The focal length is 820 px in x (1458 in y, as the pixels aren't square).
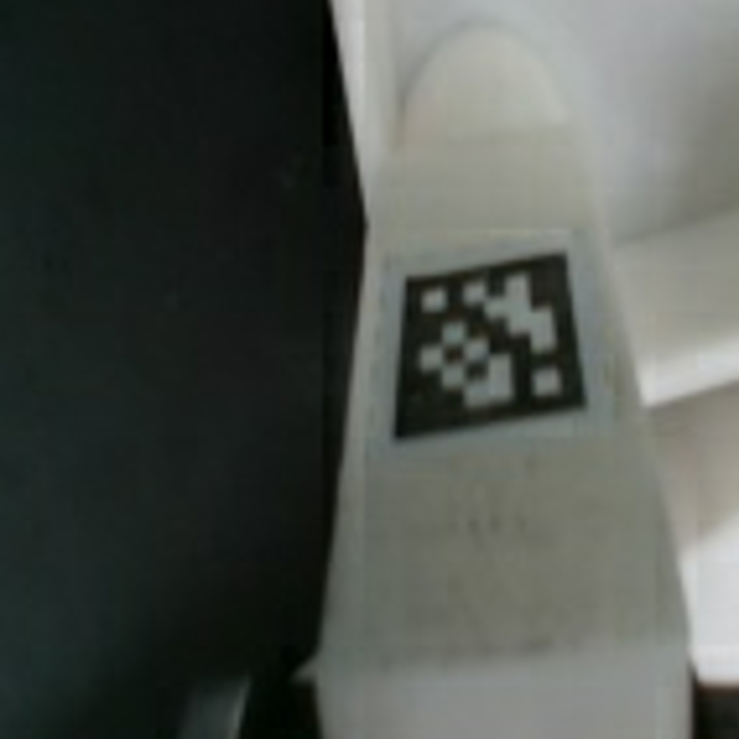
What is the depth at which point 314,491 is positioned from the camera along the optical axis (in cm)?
17.5

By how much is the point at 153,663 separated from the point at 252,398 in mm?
46

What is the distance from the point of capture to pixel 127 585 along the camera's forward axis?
18.6cm

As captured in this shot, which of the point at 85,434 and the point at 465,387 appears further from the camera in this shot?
the point at 85,434

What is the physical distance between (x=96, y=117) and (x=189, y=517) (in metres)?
0.051

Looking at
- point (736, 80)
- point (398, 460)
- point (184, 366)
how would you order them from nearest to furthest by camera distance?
point (398, 460) → point (736, 80) → point (184, 366)

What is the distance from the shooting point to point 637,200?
0.150 meters

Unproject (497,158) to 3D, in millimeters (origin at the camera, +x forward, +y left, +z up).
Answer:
(103, -16, 15)

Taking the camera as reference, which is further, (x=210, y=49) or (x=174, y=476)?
(x=174, y=476)

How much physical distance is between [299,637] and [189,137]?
0.220 ft

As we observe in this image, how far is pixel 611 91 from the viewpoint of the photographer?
14.6 centimetres

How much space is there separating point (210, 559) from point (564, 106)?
93 millimetres

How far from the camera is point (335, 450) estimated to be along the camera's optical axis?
0.566 feet

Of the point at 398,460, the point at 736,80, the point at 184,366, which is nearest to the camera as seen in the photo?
the point at 398,460

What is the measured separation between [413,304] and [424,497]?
0.059 ft

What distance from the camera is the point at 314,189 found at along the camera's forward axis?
0.516 ft

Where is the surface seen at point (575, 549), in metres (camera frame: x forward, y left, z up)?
(0.070, -0.018, -0.009)

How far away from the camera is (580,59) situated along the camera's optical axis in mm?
145

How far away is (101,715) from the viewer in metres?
0.197

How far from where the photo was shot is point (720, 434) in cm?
12.5

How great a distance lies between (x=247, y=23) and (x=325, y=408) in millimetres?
46

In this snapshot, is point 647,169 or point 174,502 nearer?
point 647,169

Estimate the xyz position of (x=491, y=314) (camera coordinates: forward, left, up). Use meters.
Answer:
(0.087, -0.013, 0.003)
